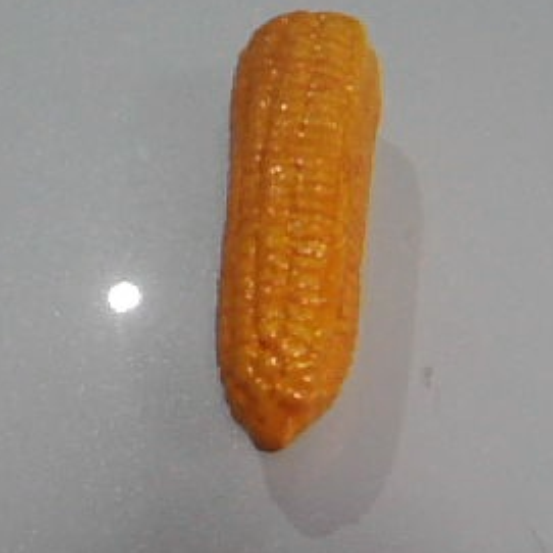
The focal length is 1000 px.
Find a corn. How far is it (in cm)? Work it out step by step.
Position in the image: (307, 84)
Endpoints: (225, 226), (363, 235)
Span in pixels = √((363 - 225)² + (235 - 226)²) = 138 px
Actual span ≈ 3.8 cm
Distance = focal length · actual span / span in pixels = 1000 · 3.8 / 138 = 27.5 cm
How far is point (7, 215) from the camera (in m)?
0.33
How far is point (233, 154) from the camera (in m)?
0.28
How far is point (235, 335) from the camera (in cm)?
26.4
